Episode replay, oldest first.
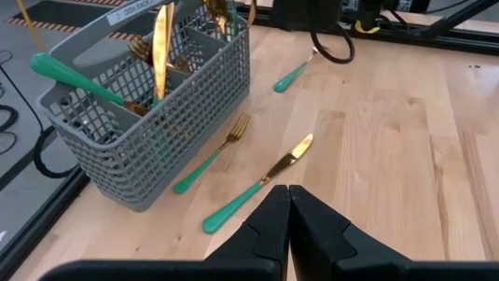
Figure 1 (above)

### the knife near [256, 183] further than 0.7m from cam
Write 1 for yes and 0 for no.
0

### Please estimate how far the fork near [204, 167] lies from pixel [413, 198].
around 0.303m

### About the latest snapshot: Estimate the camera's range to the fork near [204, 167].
around 0.457m

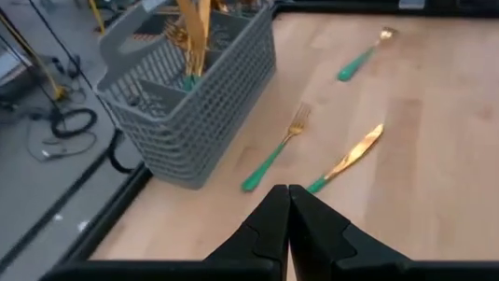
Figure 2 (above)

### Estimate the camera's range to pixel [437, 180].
around 0.358m

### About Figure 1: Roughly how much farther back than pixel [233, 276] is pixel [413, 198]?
around 0.371m

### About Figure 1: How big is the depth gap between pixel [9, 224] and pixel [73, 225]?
around 0.973m

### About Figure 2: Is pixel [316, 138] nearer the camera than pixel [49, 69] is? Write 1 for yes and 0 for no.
1

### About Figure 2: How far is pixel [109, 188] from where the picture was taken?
around 1.614m

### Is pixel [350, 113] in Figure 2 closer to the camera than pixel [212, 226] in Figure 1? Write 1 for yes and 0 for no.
0

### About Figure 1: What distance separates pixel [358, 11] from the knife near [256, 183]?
around 0.506m

